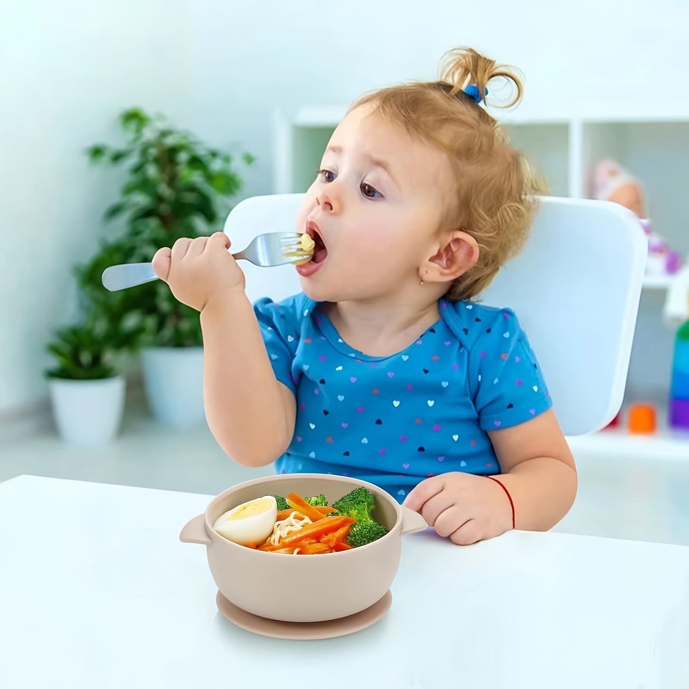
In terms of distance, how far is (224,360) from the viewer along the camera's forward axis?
33.3 inches

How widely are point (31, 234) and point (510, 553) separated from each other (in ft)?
8.47

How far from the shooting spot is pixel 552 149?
316 centimetres

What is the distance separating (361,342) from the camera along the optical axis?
1016 millimetres

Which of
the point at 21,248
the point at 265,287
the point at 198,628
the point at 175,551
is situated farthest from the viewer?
the point at 21,248

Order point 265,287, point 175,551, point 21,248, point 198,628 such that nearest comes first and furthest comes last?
1. point 198,628
2. point 175,551
3. point 265,287
4. point 21,248

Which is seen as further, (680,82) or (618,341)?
(680,82)

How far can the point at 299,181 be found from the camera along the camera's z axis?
3186 mm

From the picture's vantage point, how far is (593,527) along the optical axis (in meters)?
2.11

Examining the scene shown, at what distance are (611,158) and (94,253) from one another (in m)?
1.94

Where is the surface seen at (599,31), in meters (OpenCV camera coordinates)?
(0.91, -1.12, 3.02)

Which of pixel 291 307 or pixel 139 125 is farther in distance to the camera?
pixel 139 125

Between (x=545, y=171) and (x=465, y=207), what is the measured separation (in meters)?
2.29

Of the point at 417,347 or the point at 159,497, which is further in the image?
the point at 417,347

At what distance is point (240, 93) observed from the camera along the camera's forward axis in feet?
11.6

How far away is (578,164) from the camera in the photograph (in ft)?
9.09

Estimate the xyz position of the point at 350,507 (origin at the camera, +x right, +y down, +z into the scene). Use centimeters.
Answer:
(0, 11, 59)

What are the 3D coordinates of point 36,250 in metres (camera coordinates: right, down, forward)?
(-1.05, -0.32, 2.89)

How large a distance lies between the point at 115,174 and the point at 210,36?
0.78m

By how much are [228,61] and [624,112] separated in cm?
168

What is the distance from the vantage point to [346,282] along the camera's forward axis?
95cm

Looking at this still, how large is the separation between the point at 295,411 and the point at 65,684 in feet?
1.89

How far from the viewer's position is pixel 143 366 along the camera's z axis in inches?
123
